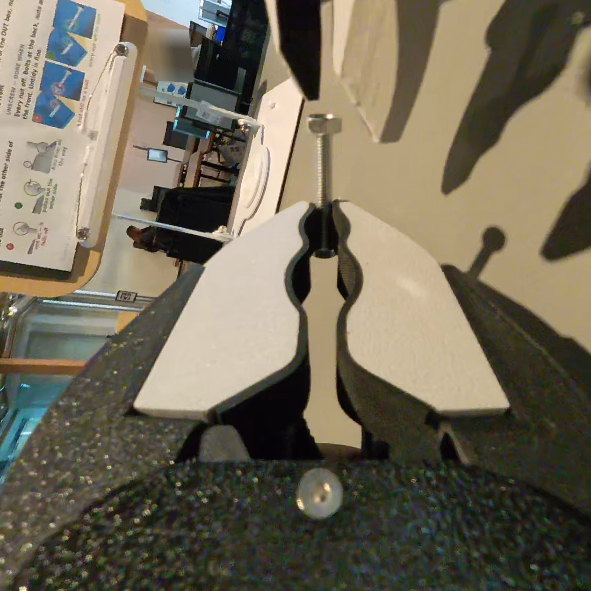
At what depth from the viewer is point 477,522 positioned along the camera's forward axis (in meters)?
0.051

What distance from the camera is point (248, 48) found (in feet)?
7.026

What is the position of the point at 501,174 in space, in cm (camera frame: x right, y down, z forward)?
(8.2, -4.9, 13.7)

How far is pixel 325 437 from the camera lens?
23.3cm

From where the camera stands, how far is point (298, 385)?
3.05 inches

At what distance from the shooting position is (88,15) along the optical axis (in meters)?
0.356

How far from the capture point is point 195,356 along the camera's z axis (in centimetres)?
7.8

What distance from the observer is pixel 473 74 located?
15.2 cm

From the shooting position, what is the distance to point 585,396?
0.340 ft

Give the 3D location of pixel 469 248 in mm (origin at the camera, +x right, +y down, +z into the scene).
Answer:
(73, -21, 149)

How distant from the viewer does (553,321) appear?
117 millimetres

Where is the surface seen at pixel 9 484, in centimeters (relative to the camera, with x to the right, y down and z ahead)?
(-4.0, 2.5, 6.2)
